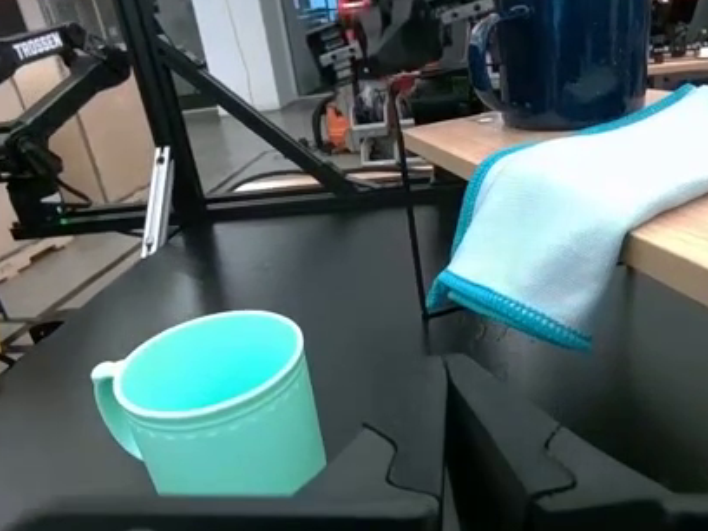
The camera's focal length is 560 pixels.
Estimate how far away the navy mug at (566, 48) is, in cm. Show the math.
Real size ≈ 10.6 cm
Edge pixels: (469, 48), (646, 48)
Size in pixels = 646 - 469 = 177 px
Depth = focal length × real size / size in pixels = 560 × 10.6 / 177 = 33.5 cm
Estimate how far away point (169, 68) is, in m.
0.696
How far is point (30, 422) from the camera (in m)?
0.396
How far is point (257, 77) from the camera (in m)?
4.786
